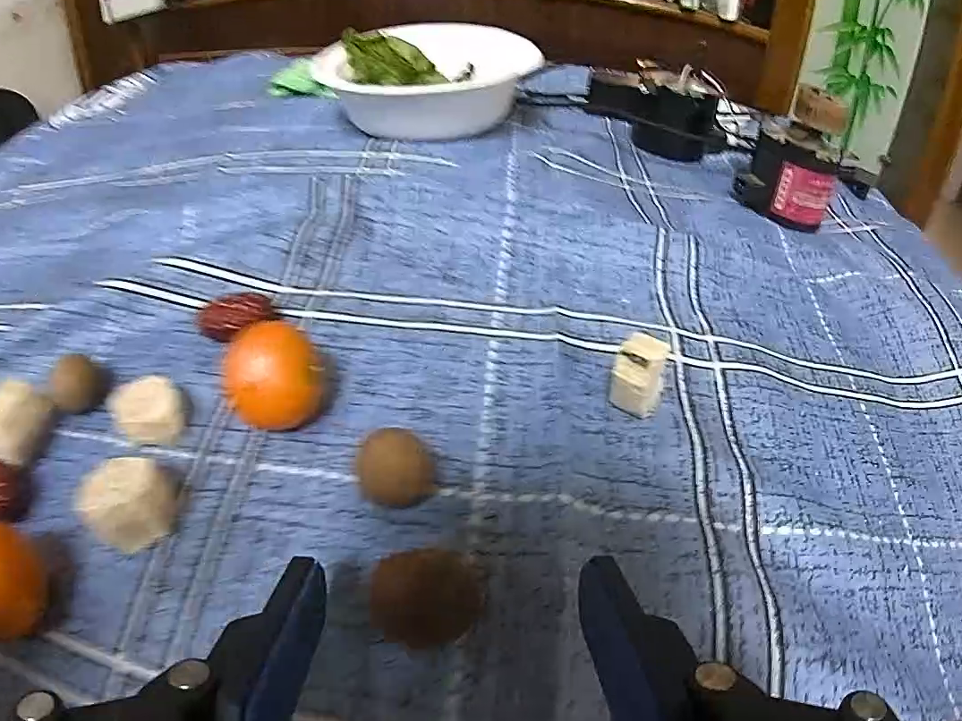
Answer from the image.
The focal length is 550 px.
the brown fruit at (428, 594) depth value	11.1 centimetres
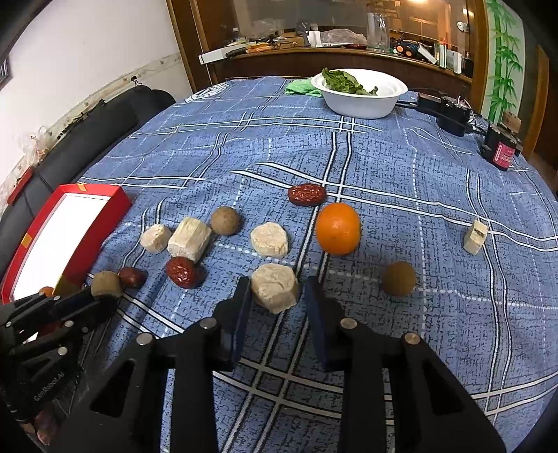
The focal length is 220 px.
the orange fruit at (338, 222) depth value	11.5 centimetres
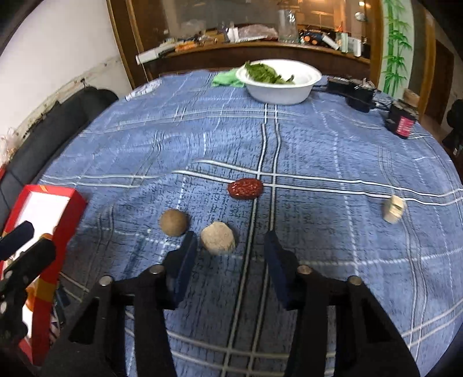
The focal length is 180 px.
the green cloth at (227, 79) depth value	34.0 centimetres
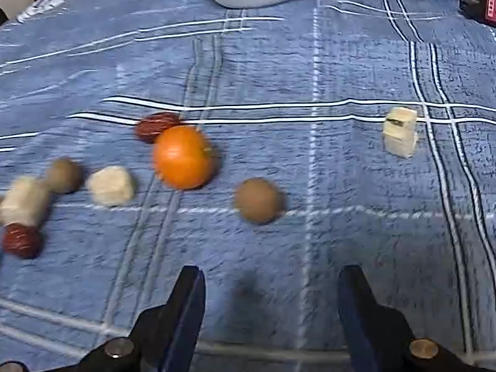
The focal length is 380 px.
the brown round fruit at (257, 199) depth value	16.0 centimetres
